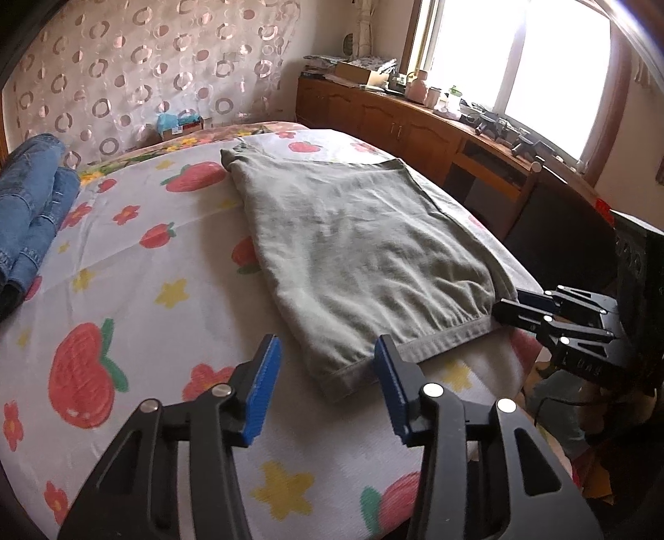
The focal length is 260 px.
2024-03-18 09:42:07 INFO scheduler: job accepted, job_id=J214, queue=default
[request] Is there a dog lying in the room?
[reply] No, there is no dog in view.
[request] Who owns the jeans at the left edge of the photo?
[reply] I can't tell who owns them from the photo.
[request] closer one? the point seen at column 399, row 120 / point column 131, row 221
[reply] Looks like point column 131, row 221.
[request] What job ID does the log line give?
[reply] J214
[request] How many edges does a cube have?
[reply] Twelve edges
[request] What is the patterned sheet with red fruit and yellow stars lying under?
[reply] It is under a grey-green piece of fabric.
